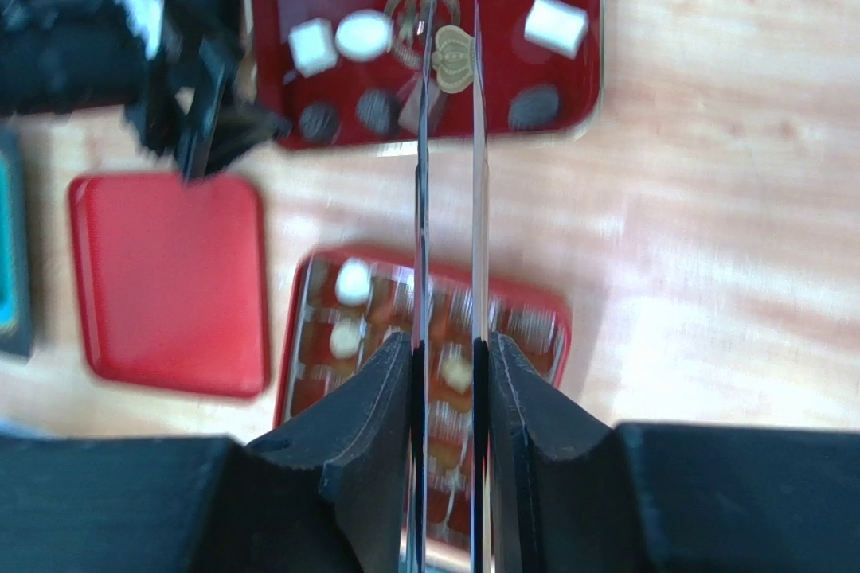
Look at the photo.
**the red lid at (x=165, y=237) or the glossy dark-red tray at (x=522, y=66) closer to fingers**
glossy dark-red tray

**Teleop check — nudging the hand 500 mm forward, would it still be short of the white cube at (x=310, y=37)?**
no

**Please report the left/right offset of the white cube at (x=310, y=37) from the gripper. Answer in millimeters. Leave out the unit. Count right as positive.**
-95

